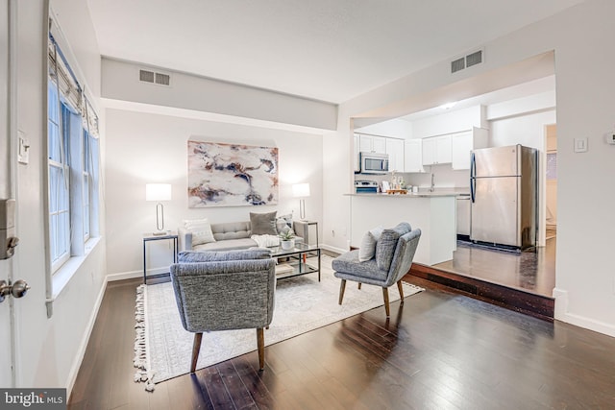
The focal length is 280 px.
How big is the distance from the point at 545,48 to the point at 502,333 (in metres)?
2.70

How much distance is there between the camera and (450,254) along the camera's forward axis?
425 cm

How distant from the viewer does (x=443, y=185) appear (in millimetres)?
6719

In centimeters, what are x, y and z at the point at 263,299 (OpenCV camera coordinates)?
(-30, 65, 196)

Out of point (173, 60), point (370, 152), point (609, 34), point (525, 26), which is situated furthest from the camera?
point (370, 152)

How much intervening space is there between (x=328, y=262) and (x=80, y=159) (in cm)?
349

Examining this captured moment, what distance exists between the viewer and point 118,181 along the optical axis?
156 inches

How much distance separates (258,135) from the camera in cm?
513

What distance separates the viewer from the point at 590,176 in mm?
2502

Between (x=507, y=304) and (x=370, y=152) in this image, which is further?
(x=370, y=152)

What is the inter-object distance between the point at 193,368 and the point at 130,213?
290 centimetres

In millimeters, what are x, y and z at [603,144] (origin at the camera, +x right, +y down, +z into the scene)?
(2527, -516, 2430)

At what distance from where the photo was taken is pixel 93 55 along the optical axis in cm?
295

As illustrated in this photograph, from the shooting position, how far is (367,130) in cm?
630

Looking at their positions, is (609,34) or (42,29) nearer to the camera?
(42,29)

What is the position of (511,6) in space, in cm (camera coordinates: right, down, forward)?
(185, -180, 258)

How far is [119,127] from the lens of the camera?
3.96m

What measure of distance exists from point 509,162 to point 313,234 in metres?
3.78

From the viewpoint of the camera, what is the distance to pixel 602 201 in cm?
244

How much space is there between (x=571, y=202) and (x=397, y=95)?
2.53 metres

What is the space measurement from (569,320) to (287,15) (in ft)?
12.6

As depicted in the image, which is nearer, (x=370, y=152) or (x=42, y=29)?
(x=42, y=29)

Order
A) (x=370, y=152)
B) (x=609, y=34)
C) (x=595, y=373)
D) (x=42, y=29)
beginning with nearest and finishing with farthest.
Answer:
(x=42, y=29) < (x=595, y=373) < (x=609, y=34) < (x=370, y=152)
